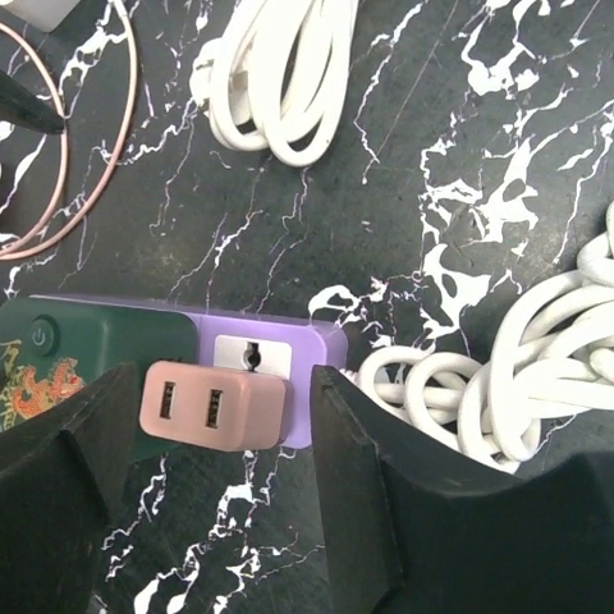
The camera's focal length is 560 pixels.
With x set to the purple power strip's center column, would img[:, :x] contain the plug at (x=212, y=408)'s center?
yes
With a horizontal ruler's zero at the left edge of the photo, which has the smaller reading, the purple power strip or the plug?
the plug
